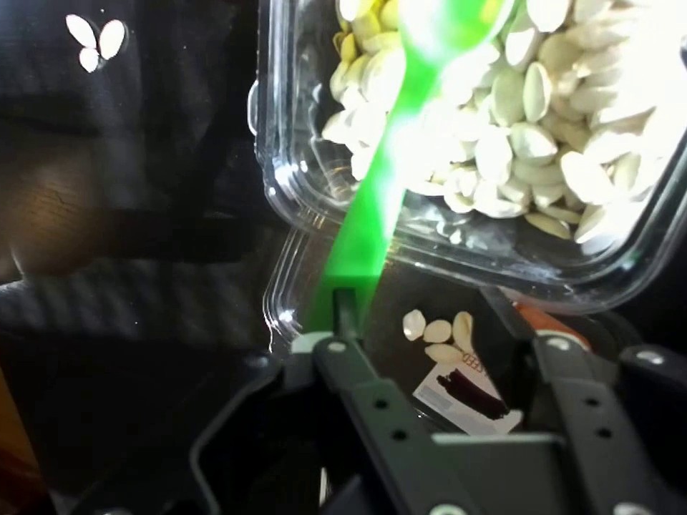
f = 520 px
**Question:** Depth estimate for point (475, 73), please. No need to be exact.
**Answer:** approx. 18cm

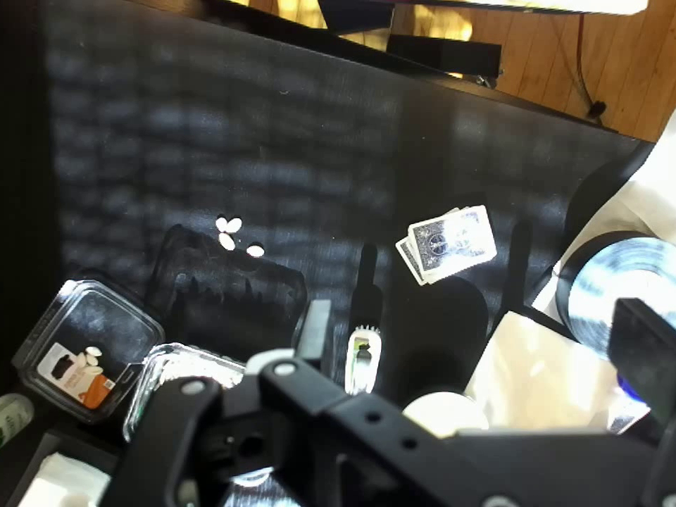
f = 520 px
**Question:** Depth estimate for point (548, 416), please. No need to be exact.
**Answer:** approx. 64cm

